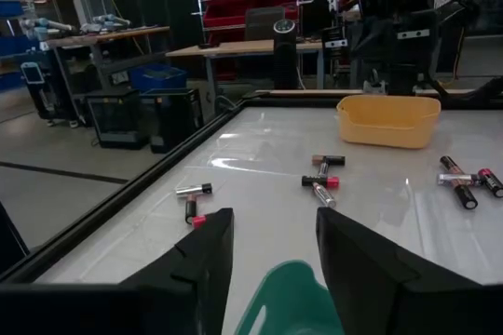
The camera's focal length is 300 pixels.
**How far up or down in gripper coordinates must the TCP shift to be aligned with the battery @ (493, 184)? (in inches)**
Move the gripper 3.2 inches down.

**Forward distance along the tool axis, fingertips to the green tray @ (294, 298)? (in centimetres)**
8.1 centimetres along the approach axis.

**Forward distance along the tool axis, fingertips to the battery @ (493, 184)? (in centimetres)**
23.0 centimetres along the approach axis.

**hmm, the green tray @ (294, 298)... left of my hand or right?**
From what I can see, right.

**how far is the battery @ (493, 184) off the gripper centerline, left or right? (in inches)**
Roughly 11.0 inches right.

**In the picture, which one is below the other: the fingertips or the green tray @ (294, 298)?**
In the picture, the green tray @ (294, 298) is below the fingertips.

